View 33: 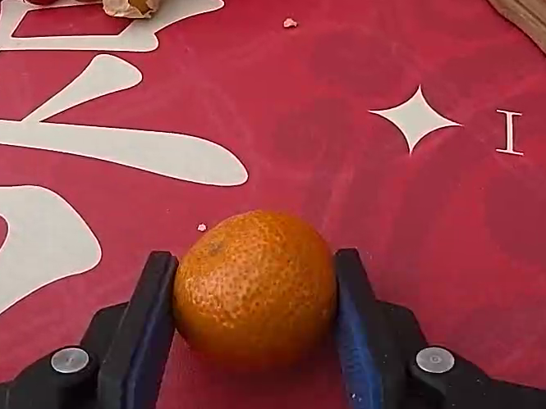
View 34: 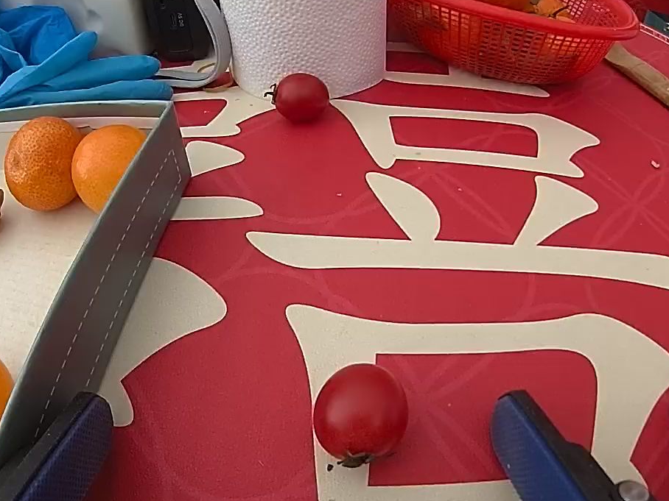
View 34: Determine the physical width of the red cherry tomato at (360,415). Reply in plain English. The width of the red cherry tomato at (360,415) is 2.3 cm.
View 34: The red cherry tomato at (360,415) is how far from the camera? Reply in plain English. The red cherry tomato at (360,415) appears at a camera distance of 9.5 cm.
